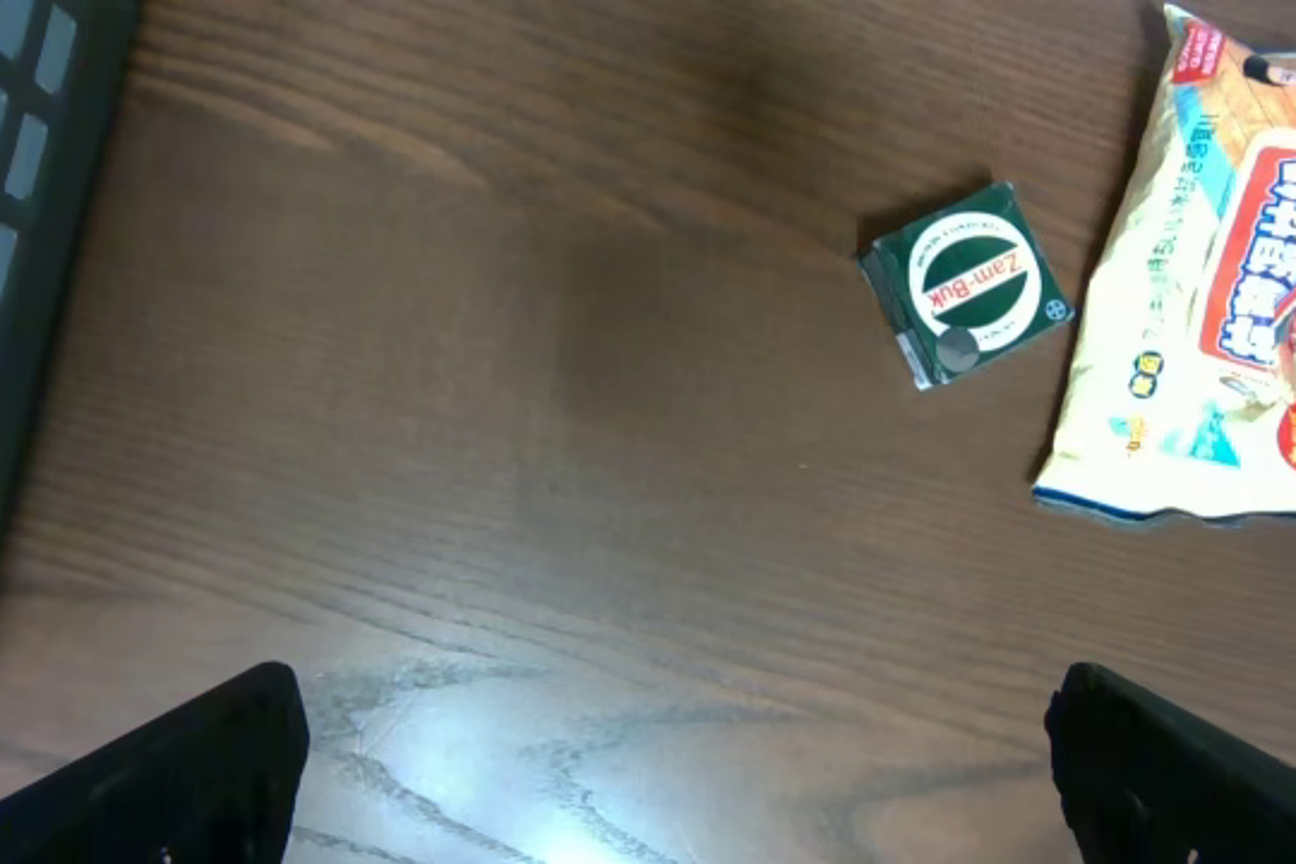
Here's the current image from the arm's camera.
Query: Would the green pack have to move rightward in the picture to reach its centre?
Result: no
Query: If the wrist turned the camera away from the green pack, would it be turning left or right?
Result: left
